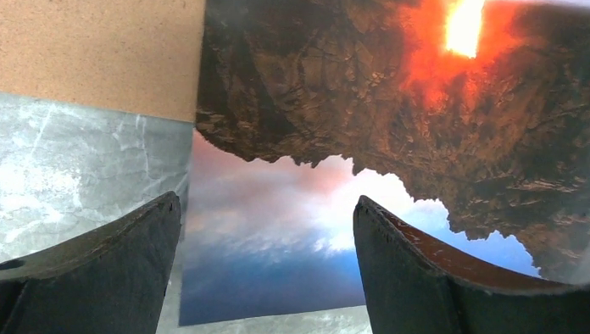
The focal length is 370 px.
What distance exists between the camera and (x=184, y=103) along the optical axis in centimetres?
17.2

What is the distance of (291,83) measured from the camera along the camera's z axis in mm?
188

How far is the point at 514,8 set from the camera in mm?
220

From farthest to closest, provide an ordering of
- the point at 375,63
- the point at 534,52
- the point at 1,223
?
the point at 534,52, the point at 375,63, the point at 1,223

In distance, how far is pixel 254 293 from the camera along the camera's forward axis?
220 mm

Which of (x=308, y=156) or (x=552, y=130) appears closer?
(x=308, y=156)

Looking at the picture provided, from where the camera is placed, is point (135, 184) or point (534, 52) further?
point (534, 52)

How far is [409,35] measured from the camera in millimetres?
205

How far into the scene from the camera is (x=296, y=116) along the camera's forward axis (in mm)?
195

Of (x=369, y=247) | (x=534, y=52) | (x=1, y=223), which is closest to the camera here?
(x=369, y=247)

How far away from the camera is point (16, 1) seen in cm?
13.6

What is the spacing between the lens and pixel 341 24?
190 millimetres

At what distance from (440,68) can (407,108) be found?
3.0cm

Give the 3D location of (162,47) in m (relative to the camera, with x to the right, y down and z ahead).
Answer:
(-0.060, -0.054, 0.161)

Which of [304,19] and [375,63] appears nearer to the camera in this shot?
[304,19]

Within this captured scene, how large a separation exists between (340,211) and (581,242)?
0.205 m

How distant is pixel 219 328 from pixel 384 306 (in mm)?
145

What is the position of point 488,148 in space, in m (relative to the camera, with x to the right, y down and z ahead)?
(0.127, -0.012, 0.243)

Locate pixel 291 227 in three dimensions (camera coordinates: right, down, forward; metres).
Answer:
(-0.003, 0.035, 0.216)

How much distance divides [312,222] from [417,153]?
0.079 metres

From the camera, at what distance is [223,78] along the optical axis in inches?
6.88

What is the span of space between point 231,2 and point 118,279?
130 mm

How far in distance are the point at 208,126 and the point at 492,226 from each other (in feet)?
0.683
